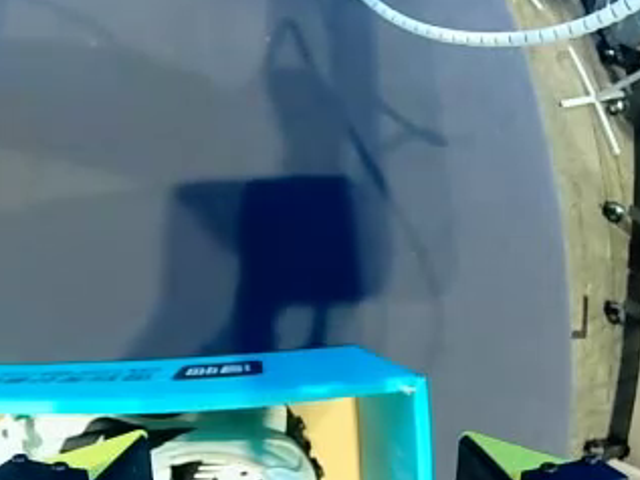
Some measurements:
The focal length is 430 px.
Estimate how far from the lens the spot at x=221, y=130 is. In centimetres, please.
35.4
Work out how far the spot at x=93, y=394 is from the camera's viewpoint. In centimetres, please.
19.6
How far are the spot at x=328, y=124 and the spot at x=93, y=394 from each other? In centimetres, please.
28.5
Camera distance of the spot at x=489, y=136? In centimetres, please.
39.6
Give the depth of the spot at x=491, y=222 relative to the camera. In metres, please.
0.383
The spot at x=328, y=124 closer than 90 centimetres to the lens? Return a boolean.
True
